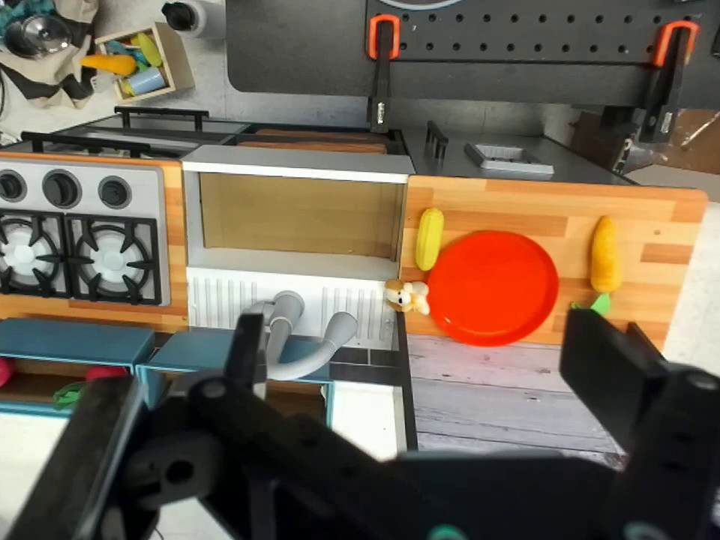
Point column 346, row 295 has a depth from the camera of 841 millimetres.
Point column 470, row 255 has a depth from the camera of 795 millimetres.
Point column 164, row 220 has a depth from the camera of 846 millimetres.
